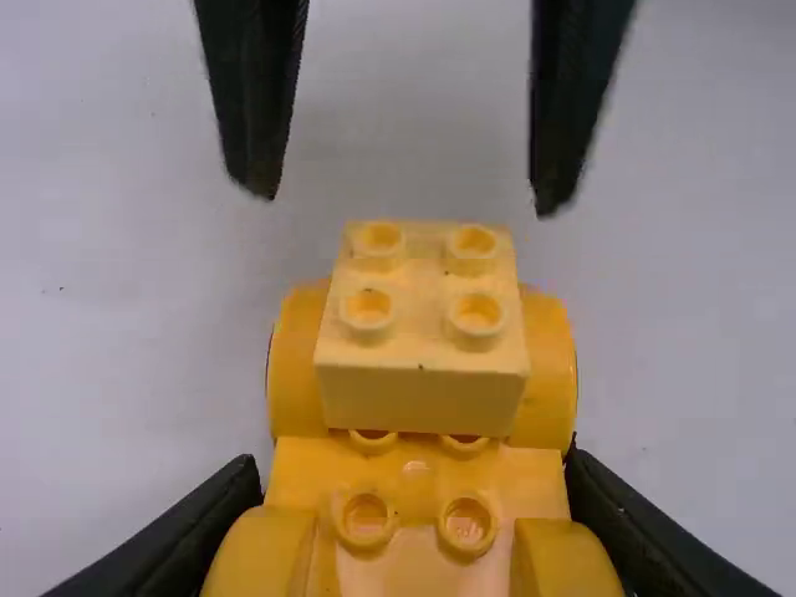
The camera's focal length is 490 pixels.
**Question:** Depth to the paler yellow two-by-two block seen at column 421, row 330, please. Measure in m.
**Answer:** 0.08

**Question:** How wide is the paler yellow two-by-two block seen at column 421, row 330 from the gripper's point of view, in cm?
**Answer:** 3

